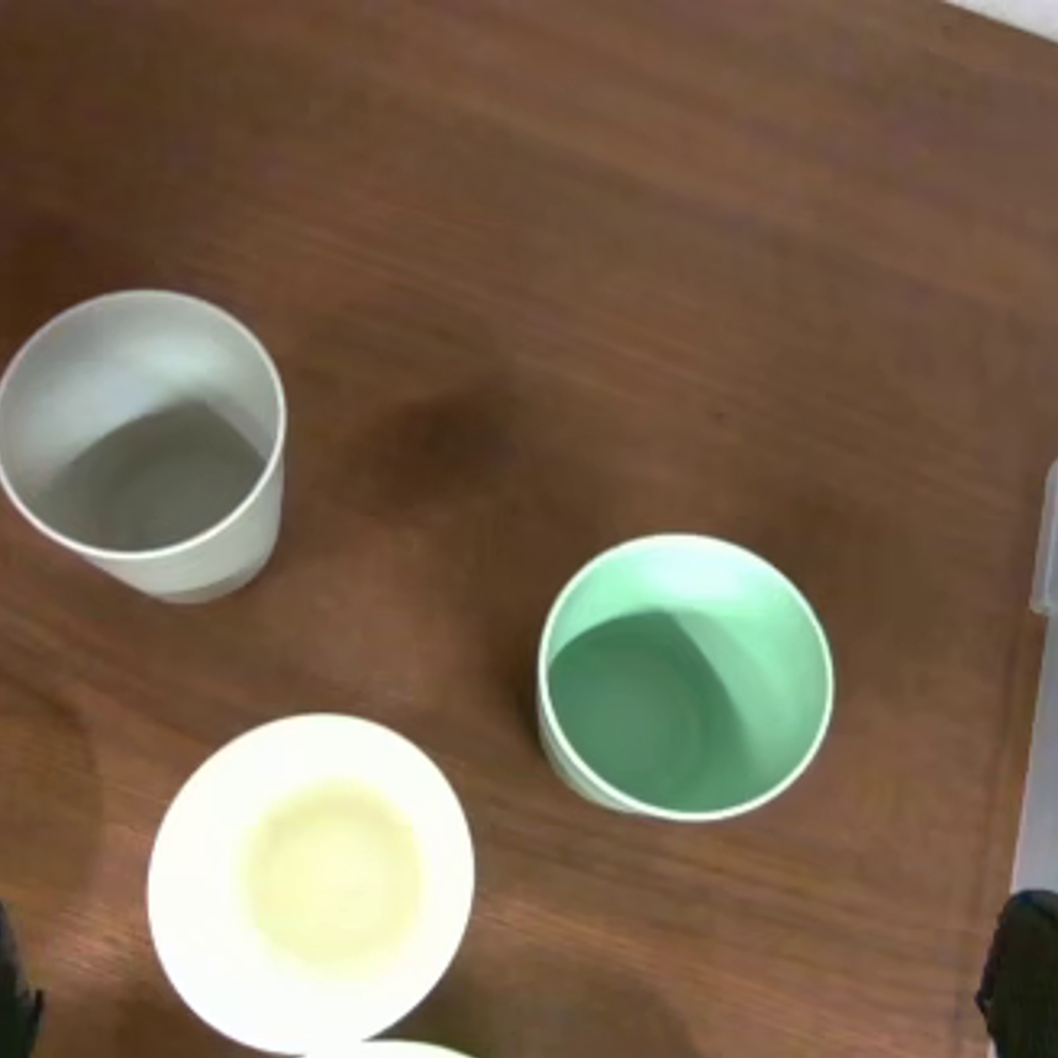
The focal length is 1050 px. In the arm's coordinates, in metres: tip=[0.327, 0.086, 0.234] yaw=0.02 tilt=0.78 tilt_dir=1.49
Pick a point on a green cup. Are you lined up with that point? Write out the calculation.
Green cup: pixel (685, 656)
Where the gripper would land if lowered straight down: (442, 941)
Offset right in the picture ≈ 0.081 m
Offset up in the picture ≈ 0.090 m
Picture right, in the arm's axes = (cos(yaw), sin(yaw)) = (cos(0.02), sin(0.02)) = (1.000, 0.020)
Picture up, in the arm's axes = (-sin(yaw), cos(yaw)) = (-0.020, 1.000)
Move = offset right · picture right + offset up · picture up = 0.081 · (1.000, 0.020) + 0.090 · (-0.020, 1.000) = (0.079, 0.092) m
Goal = tip + move = (0.327, 0.086) + (0.079, 0.092) = (0.406, 0.178) m
Length of the move = √(0.079² + 0.092²) = 0.121 m
Lined up (within 0.02 m)? 0.121 ≥ 0.02, so no
